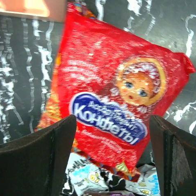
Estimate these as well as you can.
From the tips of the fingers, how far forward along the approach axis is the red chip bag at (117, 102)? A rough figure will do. 0.06 meters.
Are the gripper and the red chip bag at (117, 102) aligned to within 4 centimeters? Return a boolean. False
